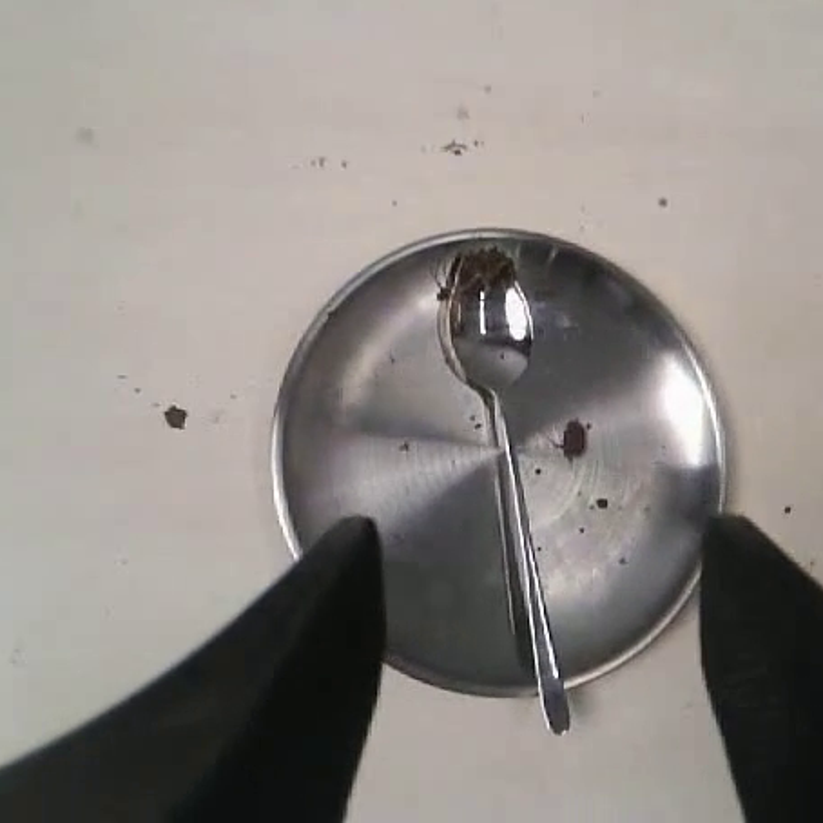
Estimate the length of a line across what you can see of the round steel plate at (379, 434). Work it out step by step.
True span ≈ 20.0 cm
Edges: (352, 281), (655, 635)
Apparent span = √((655 - 352)² + (635 - 281)²) = 466 px
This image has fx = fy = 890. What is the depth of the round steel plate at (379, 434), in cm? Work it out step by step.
Distance = focal length × true span / apparent span = 890 × 20.0 / 466 = 38.2 cm
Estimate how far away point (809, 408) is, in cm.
44.7
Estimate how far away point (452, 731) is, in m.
0.358
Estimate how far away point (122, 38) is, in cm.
39.2
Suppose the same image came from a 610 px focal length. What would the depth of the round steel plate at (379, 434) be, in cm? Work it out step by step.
Distance = focal length × true span / apparent span = 610 × 20.0 / 466 = 26.2 cm
